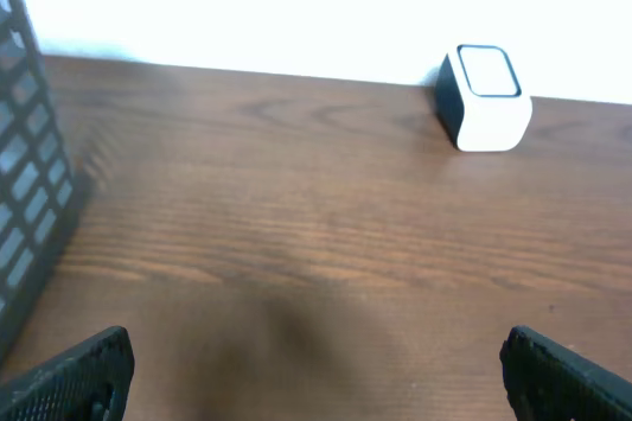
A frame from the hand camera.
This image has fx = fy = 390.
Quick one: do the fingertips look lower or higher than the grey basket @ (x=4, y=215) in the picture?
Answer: lower
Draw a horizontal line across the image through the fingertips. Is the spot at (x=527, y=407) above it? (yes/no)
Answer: no
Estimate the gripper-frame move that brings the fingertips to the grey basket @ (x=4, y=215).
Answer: left 0.186m, down 0.029m and forward 0.135m
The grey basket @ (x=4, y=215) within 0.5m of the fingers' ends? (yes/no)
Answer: yes
